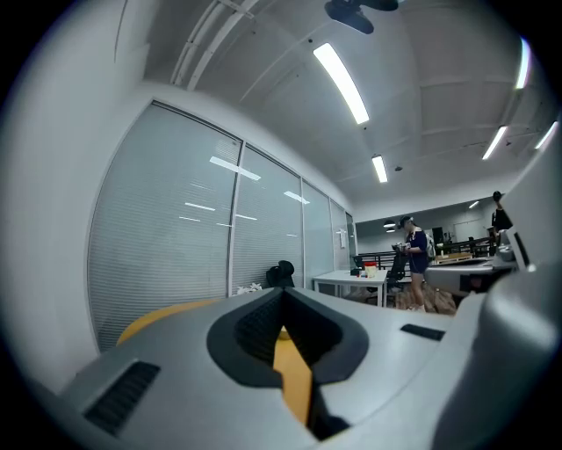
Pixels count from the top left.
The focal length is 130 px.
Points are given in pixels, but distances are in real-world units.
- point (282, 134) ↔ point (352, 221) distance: 360.7 cm
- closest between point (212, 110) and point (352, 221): point (212, 110)
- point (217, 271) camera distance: 99.4 cm
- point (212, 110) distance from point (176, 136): 57.0 cm
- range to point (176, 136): 82.8 cm
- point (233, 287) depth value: 105.6 cm
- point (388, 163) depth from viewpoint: 311.9 cm
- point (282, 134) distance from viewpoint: 194.8 cm
